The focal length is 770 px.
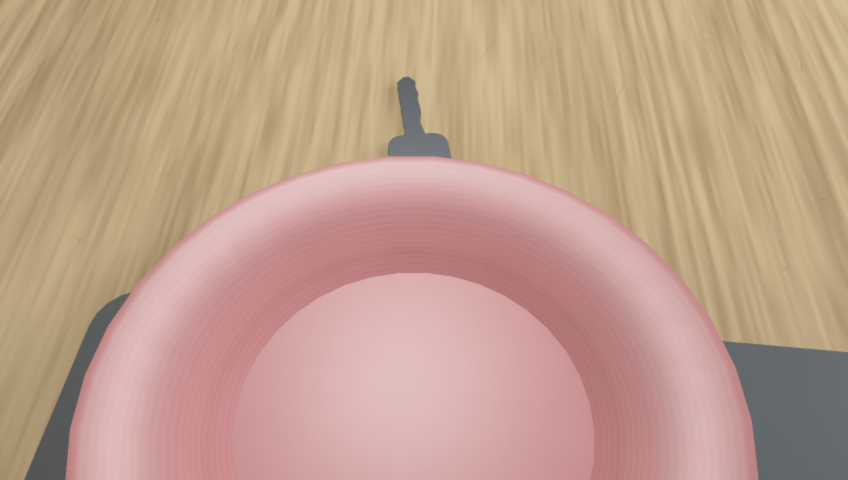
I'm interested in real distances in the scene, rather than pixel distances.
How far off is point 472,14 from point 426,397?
18.5 cm

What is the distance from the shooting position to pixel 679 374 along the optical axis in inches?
8.26

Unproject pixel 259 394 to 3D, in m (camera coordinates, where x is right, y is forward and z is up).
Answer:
(-0.046, 0.214, -0.043)

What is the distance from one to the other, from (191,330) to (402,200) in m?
0.076

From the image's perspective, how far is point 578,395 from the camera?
0.216 metres

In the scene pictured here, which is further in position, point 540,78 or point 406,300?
point 540,78

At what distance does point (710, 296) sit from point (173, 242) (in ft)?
0.572

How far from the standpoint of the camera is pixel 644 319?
0.725ft

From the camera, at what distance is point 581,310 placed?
0.747 ft

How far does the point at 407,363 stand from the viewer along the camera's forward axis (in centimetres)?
22.1

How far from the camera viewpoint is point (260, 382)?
8.52 inches

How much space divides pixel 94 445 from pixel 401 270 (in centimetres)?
9.9

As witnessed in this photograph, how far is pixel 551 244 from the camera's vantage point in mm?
238

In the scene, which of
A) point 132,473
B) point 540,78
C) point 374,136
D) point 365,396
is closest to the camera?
point 132,473

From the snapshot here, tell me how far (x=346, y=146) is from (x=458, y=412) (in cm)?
11.4

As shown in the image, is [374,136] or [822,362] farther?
[374,136]

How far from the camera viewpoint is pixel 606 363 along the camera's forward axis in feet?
0.716

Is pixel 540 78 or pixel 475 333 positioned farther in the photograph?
pixel 540 78

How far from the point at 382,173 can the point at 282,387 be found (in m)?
0.076

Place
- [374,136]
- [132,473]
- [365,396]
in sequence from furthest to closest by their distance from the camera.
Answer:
[374,136] > [365,396] > [132,473]

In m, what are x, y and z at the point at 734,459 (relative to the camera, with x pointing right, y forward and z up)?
(0.078, 0.192, -0.055)

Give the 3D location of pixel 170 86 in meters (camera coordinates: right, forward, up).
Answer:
(-0.099, 0.299, 0.060)

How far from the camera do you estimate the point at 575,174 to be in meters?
0.275
